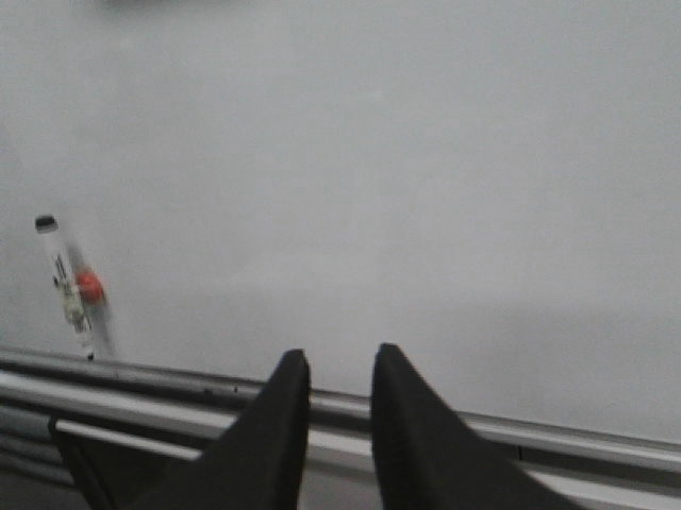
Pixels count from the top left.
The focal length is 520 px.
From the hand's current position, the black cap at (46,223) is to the left.
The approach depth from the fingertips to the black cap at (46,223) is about 28.2 centimetres.
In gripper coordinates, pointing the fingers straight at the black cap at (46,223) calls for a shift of 22.2 centimetres left and 5.4 centimetres down.
